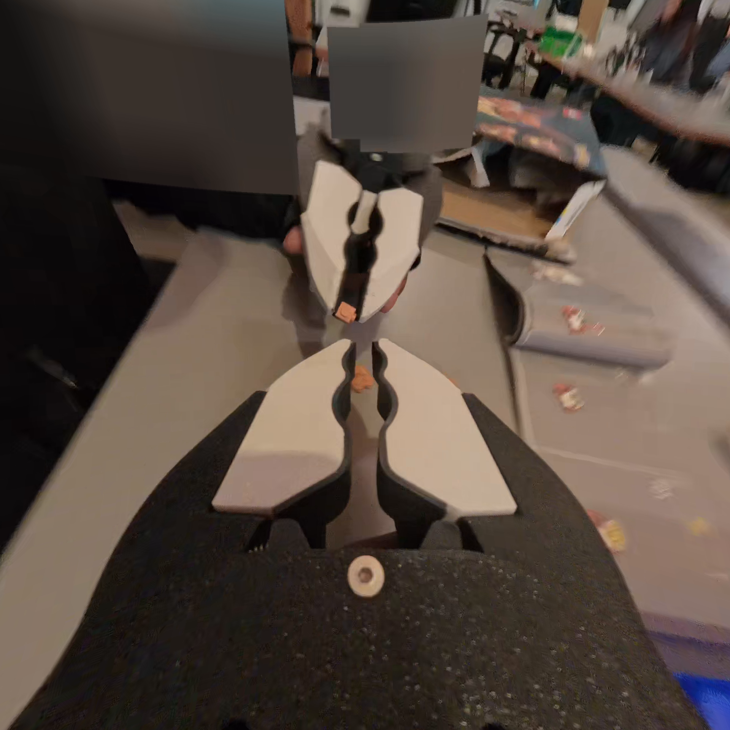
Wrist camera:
Q1. Range to the point at <422, 521>?
A1. The camera is separated from the point at <422, 521> by 0.069m.

Q2. Range to the point at <410, 194>?
A2. The camera is separated from the point at <410, 194> by 0.186m.

Q3. Range to the point at <682, 440>?
A3. The camera is separated from the point at <682, 440> by 0.239m.

Q4. Range to the point at <608, 386>?
A4. The camera is separated from the point at <608, 386> by 0.254m.

Q5. Range to the point at <664, 313>?
A5. The camera is separated from the point at <664, 313> by 0.335m.

Q6. Range to the point at <723, 220>?
A6. The camera is separated from the point at <723, 220> by 2.577m.

Q7. Distance of the point at <686, 35> from the lens?
A7. The distance from the camera to the point at <686, 35> comes out to 2.210m.

Q8. what's the real distance the point at <664, 313> to the point at <682, 440>
A8. A straight line from the point at <664, 313> to the point at <682, 440> would be 0.170m long.

